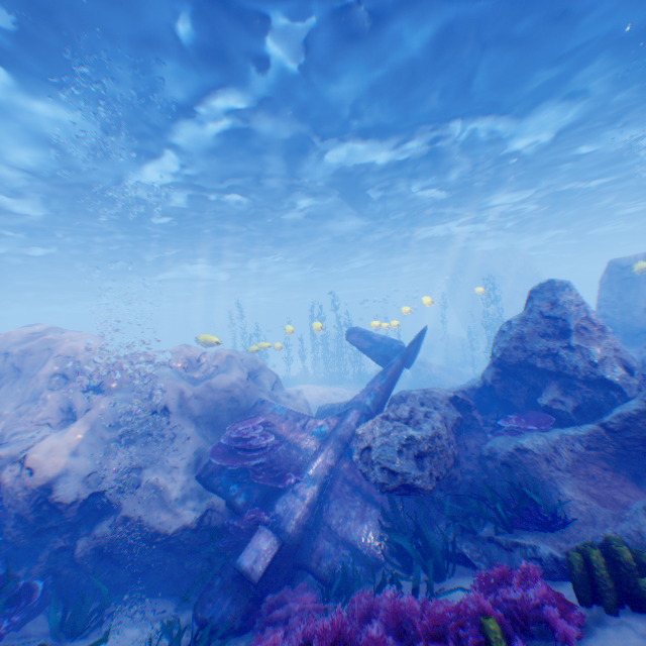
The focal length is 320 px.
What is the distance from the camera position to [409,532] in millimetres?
6449

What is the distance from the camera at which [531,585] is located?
3787 millimetres

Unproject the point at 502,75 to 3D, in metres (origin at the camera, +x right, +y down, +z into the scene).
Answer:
(6.24, -8.64, 11.26)

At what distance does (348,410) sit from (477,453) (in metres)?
3.29

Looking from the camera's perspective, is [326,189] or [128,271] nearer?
[326,189]

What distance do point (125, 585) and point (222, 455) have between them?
11.1 feet

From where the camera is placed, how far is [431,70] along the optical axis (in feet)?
35.3

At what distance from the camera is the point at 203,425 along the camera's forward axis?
30.4 feet

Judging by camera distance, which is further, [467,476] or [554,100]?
[554,100]

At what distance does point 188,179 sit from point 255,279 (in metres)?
27.8

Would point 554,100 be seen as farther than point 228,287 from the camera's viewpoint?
No

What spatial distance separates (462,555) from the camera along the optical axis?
5.84m

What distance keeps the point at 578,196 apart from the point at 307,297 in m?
50.9

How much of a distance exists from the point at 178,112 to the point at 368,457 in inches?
513

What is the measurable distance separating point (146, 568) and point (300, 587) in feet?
11.4

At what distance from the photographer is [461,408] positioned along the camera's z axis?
8531mm

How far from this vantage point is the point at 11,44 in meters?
8.60

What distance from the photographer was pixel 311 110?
12148mm

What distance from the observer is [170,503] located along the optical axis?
7141mm

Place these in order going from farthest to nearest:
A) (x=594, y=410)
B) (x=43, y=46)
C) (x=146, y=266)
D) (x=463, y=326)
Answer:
(x=463, y=326) > (x=146, y=266) > (x=43, y=46) > (x=594, y=410)

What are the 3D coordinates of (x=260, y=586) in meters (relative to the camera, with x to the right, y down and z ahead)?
(-1.16, 4.94, 6.04)

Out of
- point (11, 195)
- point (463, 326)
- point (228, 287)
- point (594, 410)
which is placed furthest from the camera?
point (228, 287)

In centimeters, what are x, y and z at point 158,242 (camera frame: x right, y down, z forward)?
(-1295, -634, 2550)
